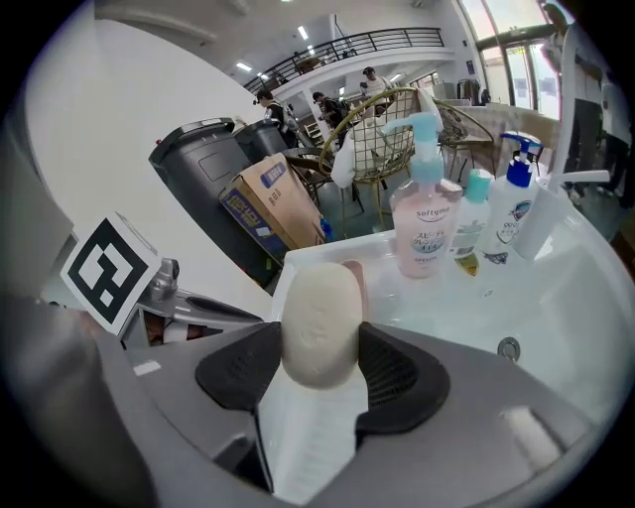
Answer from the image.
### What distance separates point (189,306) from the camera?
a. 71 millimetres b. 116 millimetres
b.

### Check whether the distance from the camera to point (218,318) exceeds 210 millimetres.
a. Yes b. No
b.

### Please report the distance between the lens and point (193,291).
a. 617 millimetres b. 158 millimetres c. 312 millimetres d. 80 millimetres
c.

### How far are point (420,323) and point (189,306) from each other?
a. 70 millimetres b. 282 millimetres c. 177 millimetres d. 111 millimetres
b.

